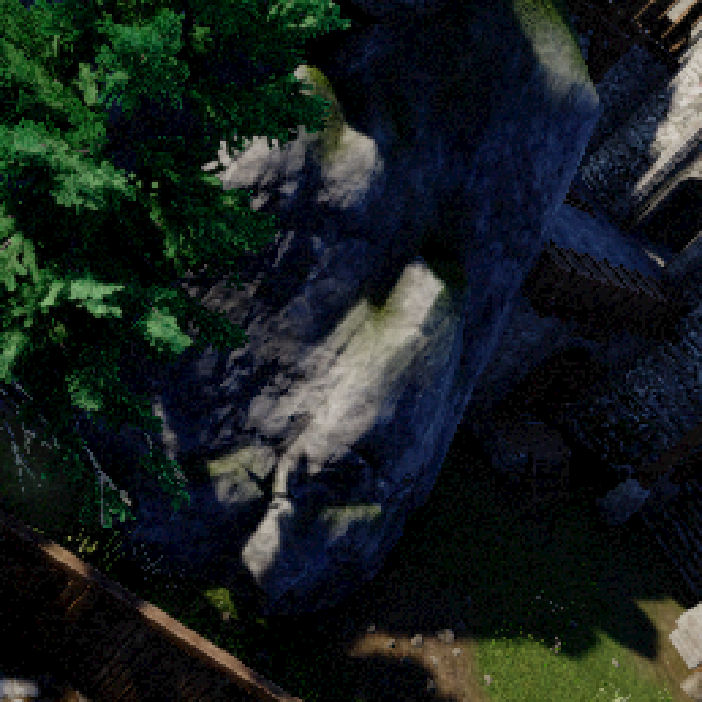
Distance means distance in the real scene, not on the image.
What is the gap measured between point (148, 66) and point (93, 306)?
7.48 ft

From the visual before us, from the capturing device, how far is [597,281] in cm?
2104

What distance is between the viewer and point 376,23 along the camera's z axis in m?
14.3

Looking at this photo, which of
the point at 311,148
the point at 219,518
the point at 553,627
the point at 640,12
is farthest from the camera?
the point at 640,12

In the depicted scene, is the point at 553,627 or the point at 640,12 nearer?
the point at 553,627

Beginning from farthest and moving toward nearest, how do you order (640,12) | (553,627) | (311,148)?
1. (640,12)
2. (553,627)
3. (311,148)

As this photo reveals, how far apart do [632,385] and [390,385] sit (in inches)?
583

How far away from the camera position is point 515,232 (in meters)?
17.3

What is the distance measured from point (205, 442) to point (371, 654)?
17.6 feet

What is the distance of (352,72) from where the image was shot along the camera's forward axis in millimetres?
14216

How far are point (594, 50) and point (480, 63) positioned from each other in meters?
6.35

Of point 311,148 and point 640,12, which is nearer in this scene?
point 311,148

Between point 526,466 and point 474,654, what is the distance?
6.69 m

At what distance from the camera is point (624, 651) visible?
2187cm

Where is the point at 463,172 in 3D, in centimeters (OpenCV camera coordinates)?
(211, -333, 1555)

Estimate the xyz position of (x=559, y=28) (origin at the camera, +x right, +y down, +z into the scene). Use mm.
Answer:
(4114, -6394, 16149)

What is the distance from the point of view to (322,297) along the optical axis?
576 inches

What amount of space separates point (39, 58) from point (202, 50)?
180 centimetres

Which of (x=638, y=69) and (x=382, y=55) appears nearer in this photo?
(x=382, y=55)

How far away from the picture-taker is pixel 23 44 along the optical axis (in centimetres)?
973

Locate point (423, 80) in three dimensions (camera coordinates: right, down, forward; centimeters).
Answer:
(127, -471, 1445)

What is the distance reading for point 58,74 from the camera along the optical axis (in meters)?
10.1

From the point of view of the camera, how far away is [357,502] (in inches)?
625
